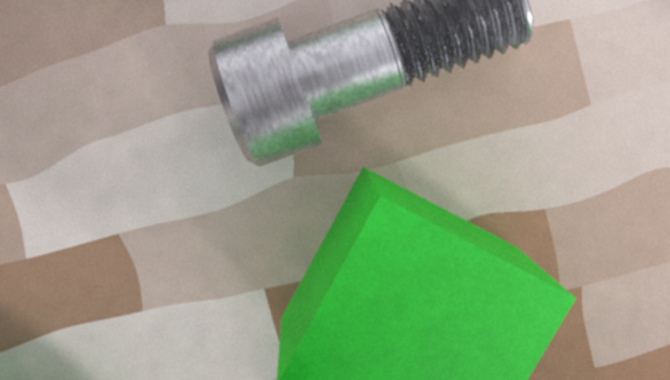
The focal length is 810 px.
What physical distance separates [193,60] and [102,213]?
0.037 metres

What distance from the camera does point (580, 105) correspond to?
0.538 ft

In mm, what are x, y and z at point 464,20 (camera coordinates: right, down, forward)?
(23, -30, 142)

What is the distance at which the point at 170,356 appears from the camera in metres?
0.169

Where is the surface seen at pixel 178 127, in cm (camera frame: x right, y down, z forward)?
(-3.1, -1.3, 16.1)

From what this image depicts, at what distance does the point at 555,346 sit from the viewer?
0.563 feet

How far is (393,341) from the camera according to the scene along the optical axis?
0.133 metres

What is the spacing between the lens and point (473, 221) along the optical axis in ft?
0.547

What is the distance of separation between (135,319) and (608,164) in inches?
4.02

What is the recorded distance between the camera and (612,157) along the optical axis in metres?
0.166

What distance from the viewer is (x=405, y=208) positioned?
0.129m

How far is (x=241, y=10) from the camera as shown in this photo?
15.8 cm

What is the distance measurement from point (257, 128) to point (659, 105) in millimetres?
82
